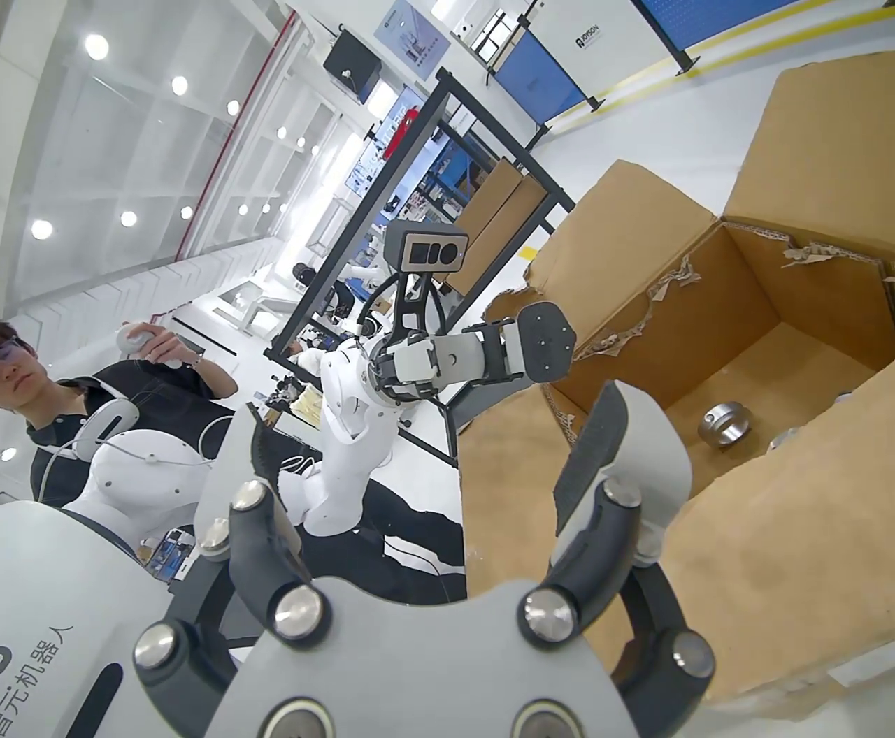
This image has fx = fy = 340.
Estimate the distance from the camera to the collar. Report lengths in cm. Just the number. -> 33.1
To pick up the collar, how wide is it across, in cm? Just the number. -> 5.1
